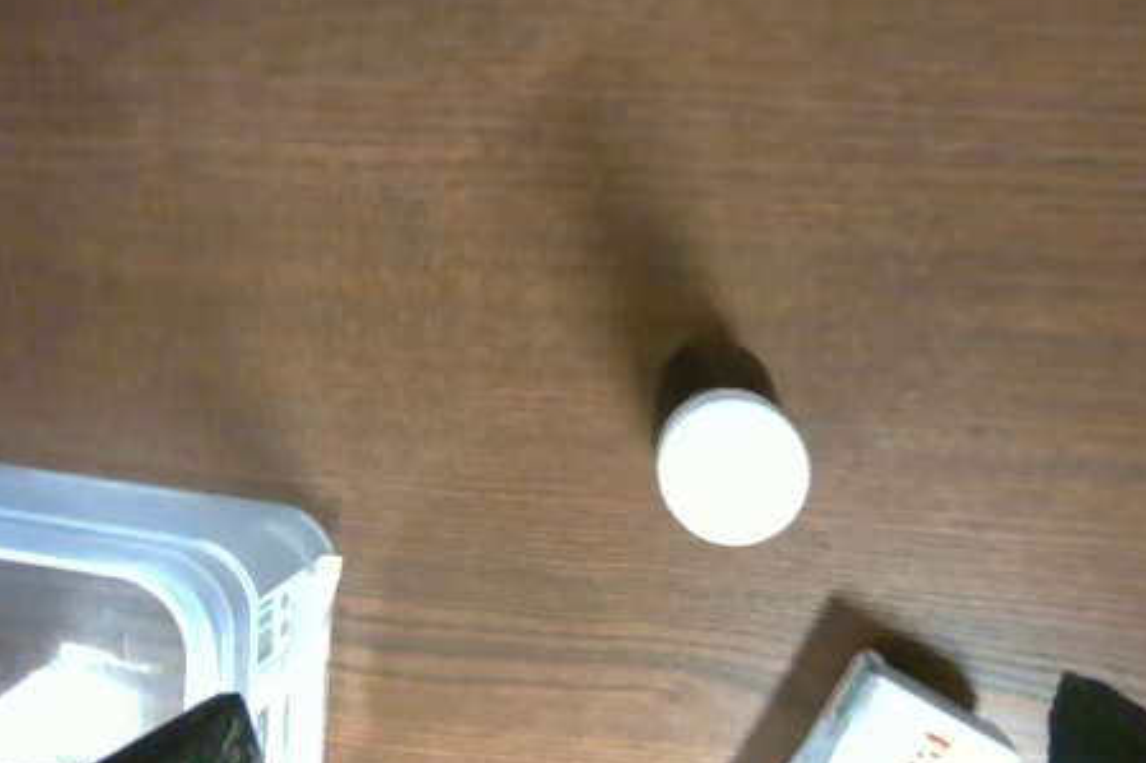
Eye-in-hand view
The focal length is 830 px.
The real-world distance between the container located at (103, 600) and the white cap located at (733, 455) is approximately twenty-five centimetres.
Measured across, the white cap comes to three centimetres.
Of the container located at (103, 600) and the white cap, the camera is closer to the white cap.
